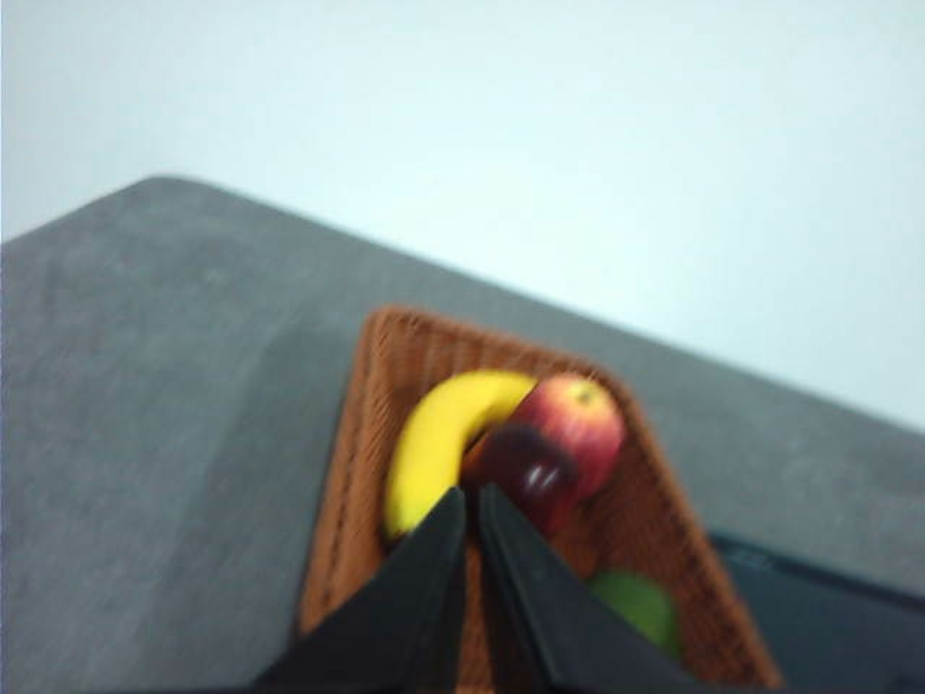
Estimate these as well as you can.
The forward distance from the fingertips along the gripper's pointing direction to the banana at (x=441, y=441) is 21.5 cm.
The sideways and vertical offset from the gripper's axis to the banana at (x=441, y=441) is 1.9 cm left and 10.4 cm down.
